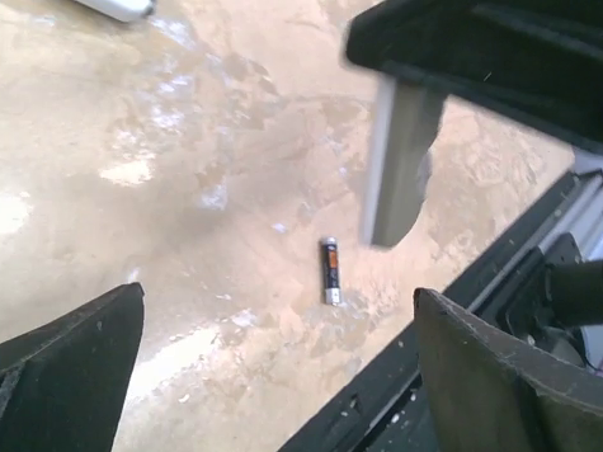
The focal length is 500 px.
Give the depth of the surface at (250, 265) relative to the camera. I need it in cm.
28.6
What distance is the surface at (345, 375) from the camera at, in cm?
31.6
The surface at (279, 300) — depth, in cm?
29.4
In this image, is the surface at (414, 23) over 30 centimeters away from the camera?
no
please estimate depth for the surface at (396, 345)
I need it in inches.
13.9
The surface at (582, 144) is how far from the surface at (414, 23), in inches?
2.2
